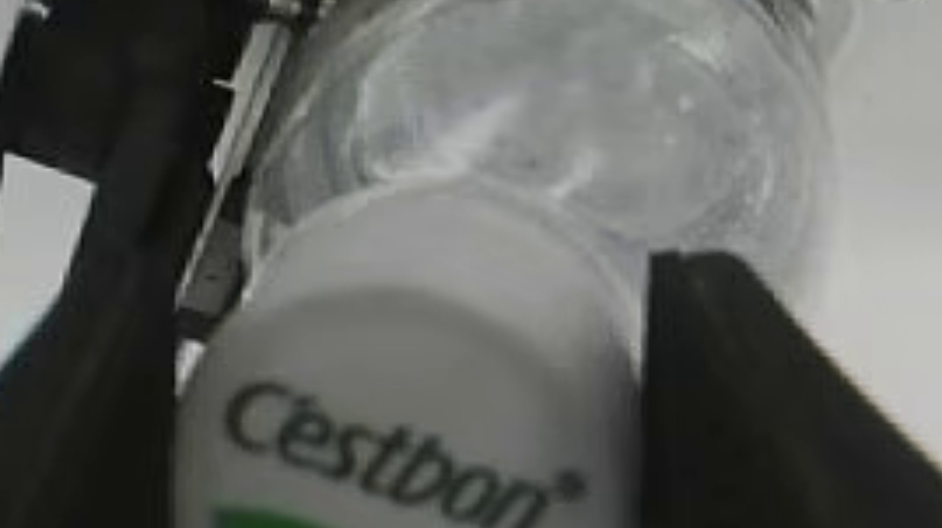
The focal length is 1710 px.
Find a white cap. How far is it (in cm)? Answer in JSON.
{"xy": [411, 421], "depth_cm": 9.7}
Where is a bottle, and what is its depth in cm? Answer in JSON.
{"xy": [569, 89], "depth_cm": 15.3}
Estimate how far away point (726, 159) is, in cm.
15.6
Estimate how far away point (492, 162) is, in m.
0.150
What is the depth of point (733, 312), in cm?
10.6
